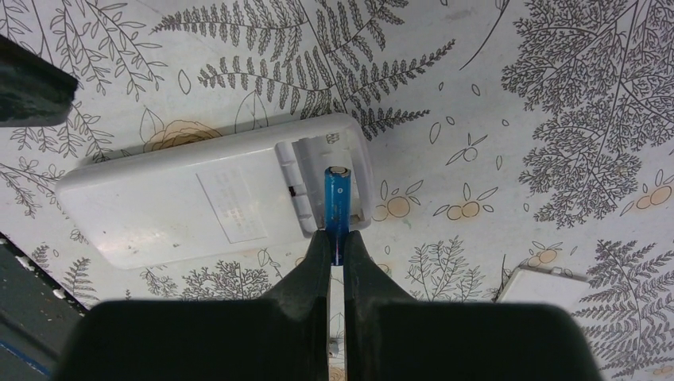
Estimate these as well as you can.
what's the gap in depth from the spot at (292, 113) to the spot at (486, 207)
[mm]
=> around 29mm
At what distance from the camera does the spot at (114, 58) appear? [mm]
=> around 130mm
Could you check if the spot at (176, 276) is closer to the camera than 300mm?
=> yes
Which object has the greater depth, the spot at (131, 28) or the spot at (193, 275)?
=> the spot at (193, 275)
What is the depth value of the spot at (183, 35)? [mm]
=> around 127mm
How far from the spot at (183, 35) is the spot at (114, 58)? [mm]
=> around 29mm
